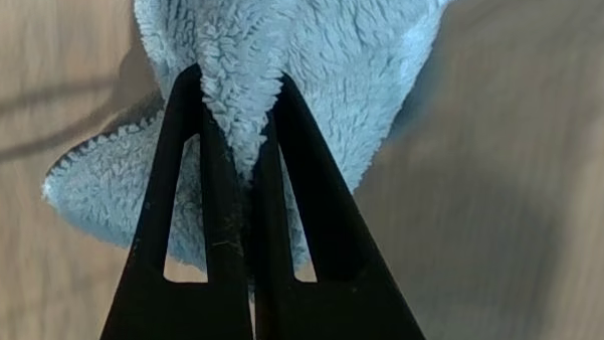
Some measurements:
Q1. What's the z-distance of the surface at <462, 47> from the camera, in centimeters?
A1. 25.7 cm

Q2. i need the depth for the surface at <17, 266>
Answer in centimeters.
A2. 28.8 cm

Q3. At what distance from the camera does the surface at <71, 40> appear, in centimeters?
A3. 24.4 cm

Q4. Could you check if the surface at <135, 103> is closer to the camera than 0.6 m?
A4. yep

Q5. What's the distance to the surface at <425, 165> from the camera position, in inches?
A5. 10.9 in

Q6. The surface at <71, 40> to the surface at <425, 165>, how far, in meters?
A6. 0.150 m

